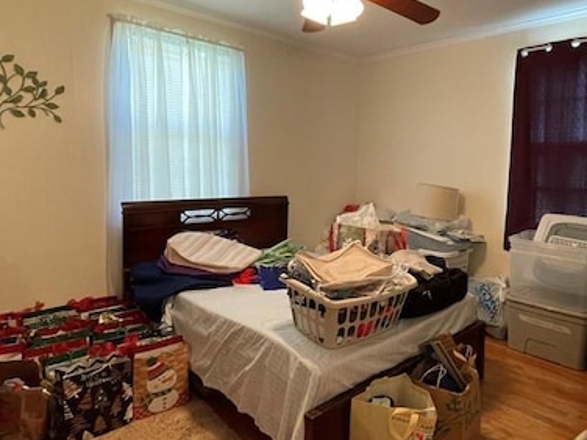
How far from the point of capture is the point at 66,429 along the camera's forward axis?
2.11 m

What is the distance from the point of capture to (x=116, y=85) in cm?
286

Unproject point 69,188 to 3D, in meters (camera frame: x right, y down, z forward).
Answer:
(-1.34, -0.20, 2.81)

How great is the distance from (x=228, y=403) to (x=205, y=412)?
0.12 meters

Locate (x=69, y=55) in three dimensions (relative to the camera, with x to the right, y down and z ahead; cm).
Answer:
(-131, -100, 272)

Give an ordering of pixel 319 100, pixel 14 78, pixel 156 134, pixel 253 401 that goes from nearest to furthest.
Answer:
pixel 253 401
pixel 14 78
pixel 156 134
pixel 319 100

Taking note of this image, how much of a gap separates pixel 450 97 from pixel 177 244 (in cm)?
247

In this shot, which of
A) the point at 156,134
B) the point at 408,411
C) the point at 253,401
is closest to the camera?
the point at 408,411

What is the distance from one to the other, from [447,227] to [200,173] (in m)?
1.98

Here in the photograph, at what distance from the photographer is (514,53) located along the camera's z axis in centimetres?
294

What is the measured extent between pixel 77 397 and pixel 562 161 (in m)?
3.18

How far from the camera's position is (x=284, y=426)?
5.55 ft

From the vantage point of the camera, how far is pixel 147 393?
7.49ft

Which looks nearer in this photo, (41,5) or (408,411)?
(408,411)

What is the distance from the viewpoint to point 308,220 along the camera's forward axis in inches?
158

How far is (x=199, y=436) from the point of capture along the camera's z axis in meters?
2.13

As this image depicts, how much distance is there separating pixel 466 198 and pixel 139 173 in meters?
2.52

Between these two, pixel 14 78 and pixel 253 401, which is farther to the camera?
pixel 14 78

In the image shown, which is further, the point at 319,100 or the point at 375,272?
the point at 319,100

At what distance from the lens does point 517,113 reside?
9.59 feet

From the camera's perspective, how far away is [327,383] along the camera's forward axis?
1641mm

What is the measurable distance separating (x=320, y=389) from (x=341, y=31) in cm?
280

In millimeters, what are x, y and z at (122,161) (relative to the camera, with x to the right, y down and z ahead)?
(-1084, -391, 2934)
